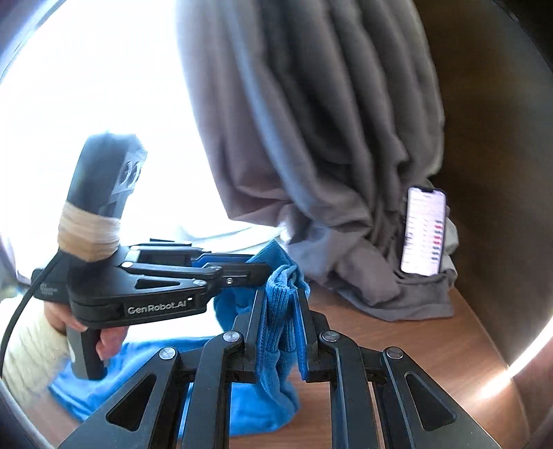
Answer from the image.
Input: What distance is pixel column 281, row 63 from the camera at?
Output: Approximately 165 mm
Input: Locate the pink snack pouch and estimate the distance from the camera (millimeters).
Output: Not visible
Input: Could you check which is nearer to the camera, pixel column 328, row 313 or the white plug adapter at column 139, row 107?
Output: Not found
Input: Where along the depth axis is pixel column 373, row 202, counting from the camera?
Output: Approximately 253 mm
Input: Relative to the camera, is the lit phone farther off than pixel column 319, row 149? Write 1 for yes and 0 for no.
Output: 1
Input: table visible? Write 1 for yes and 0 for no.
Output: 1
